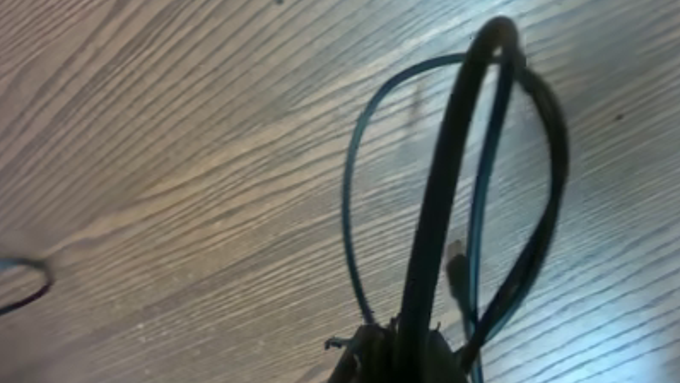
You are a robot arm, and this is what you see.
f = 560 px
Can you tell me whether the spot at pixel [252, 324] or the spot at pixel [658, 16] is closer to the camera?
spot at pixel [658, 16]
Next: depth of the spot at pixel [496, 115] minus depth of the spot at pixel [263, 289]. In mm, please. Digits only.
-86
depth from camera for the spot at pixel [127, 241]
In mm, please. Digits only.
428
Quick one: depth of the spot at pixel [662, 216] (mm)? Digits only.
300
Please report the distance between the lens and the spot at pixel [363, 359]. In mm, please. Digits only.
80
